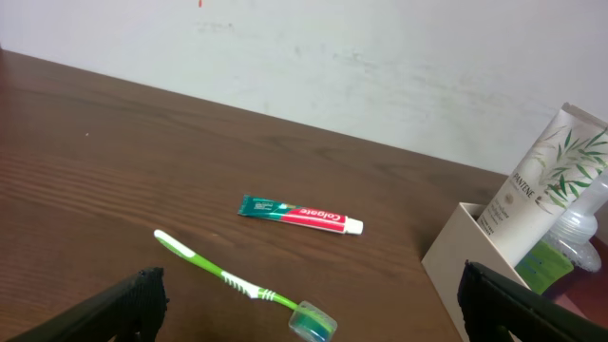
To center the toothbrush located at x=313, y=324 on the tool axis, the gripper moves 0.7 cm right and 15.1 cm down.
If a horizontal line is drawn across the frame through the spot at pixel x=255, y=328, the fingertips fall above it.
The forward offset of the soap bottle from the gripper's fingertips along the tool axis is 12.8 cm.
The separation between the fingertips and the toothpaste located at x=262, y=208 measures 27.1 cm.
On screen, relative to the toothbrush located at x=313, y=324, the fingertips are higher.
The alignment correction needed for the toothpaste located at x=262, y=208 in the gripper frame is 5.1 cm left and 12.6 cm down.
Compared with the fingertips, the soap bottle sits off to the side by 21.6 cm right.
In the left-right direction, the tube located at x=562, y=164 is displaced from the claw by 20.0 cm right.
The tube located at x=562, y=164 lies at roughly 23.7 cm from the camera.
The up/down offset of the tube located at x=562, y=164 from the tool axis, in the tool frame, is 2.7 cm down.
